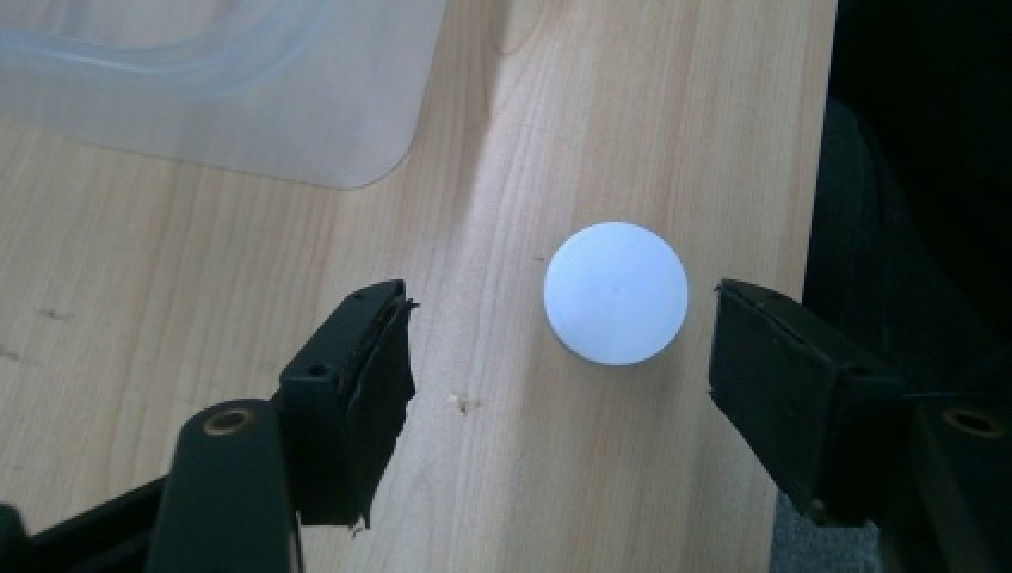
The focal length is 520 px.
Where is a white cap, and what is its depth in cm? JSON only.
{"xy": [616, 292], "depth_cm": 14.4}
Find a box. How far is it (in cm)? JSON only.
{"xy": [216, 82], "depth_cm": 11.9}
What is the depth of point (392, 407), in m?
0.088
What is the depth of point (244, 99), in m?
0.154
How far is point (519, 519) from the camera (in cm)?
18.9
